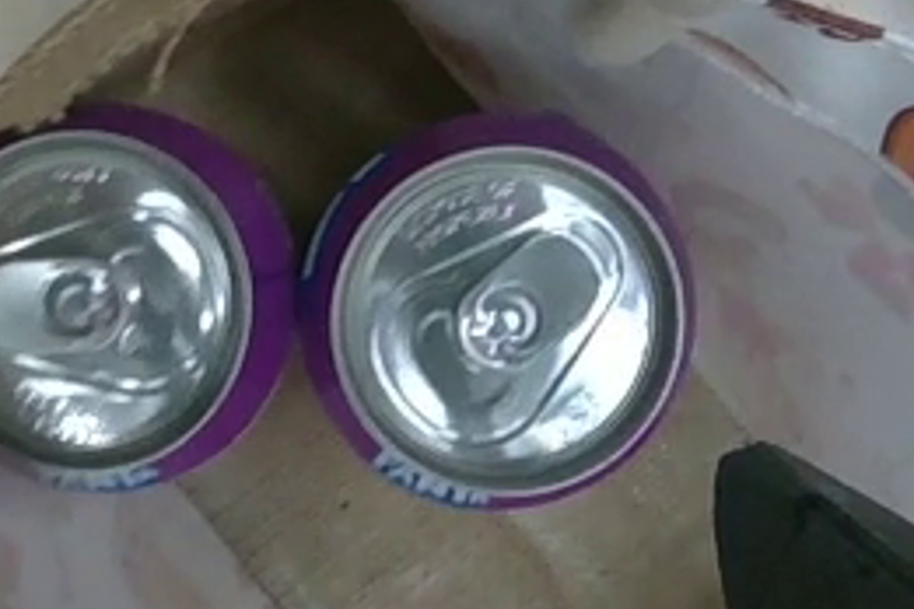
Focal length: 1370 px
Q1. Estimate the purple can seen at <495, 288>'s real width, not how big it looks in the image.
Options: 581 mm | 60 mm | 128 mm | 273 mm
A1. 60 mm

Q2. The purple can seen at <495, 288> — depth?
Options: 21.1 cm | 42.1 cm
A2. 21.1 cm

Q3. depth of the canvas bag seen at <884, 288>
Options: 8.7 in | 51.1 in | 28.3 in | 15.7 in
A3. 8.7 in

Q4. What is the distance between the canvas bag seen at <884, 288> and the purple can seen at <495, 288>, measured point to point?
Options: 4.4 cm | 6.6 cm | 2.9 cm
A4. 6.6 cm

